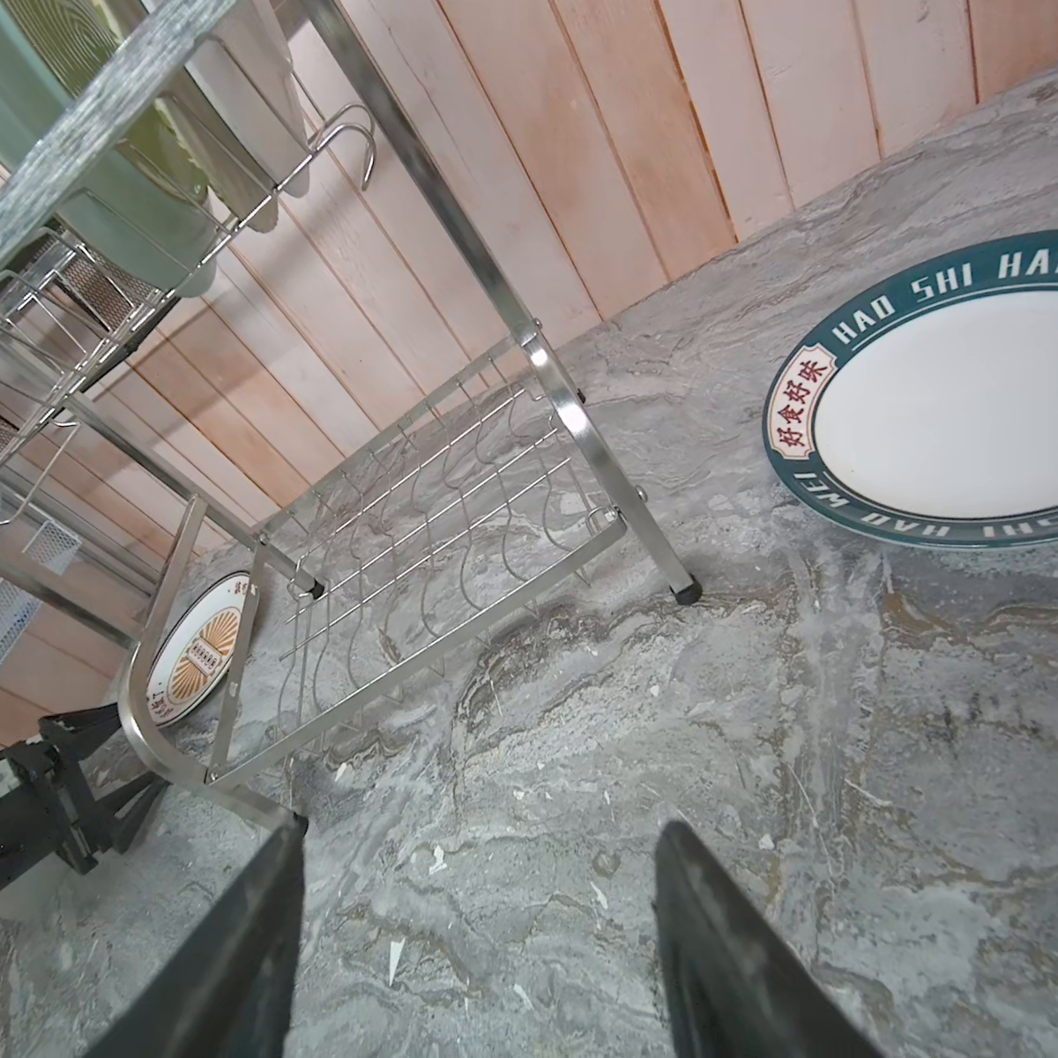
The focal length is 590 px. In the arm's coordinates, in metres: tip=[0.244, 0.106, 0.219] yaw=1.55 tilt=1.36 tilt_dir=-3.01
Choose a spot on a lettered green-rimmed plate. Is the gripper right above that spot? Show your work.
Lettered green-rimmed plate: at (1029, 385)
Going straight down, the gripper lands at: (817, 1054)
Offset right in the image ≈ 0.199 m
Offset up in the image ≈ 0.224 m
Image right, in the arm's axes = (cos(yaw), sin(yaw)) = (cos(1.55), sin(1.55)) = (0.021, 1.000)
Image up, in the arm's axes = (-sin(yaw), cos(yaw)) = (-1.000, 0.021)
Move = offset right * image right + offset up * image up = 0.199 * (0.021, 1.000) + 0.224 * (-1.000, 0.021) = (-0.220, 0.204) m
New position = tip + move = (0.244, 0.106) + (-0.220, 0.204) = (0.024, 0.310) m
Length of the move = sqrt((-0.220)^2 + 0.204^2) = 0.300 m
Lined up (within 0.02 m)? 0.300 >= 0.02, so no
